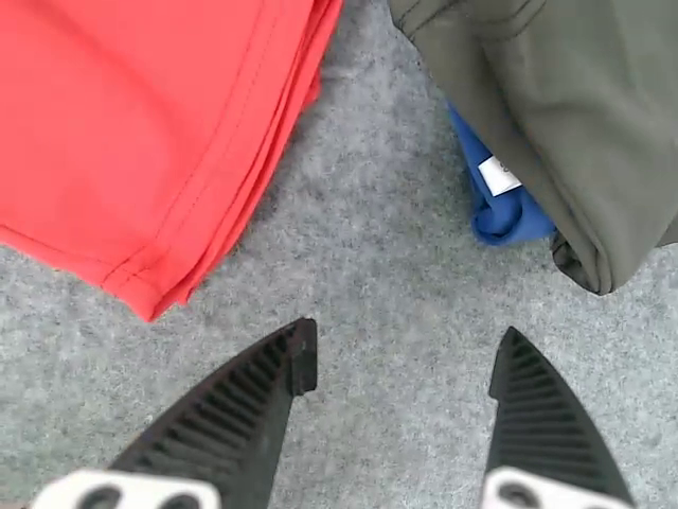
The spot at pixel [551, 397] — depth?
99 mm

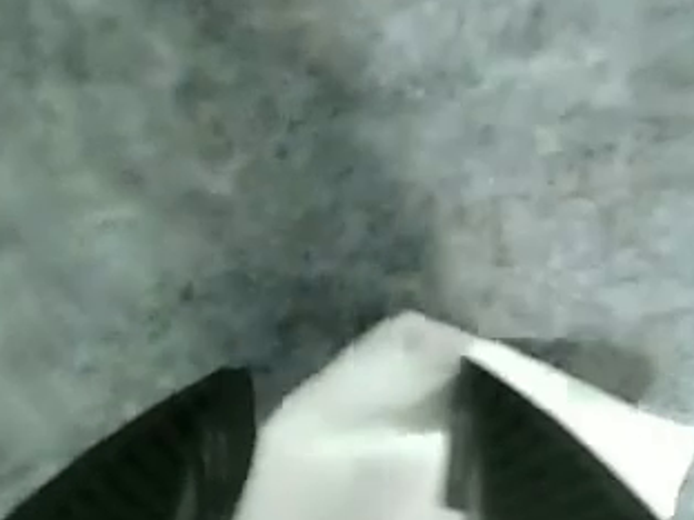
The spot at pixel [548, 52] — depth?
103 mm

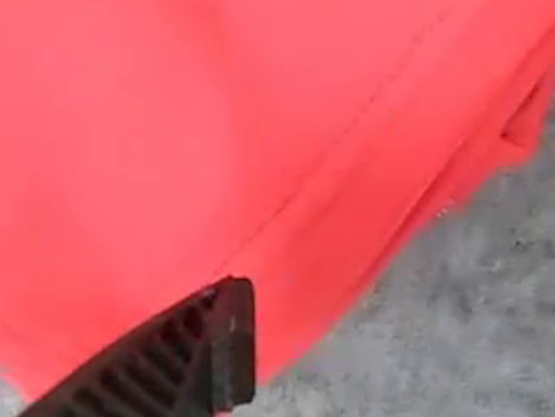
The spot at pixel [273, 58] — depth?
174 mm

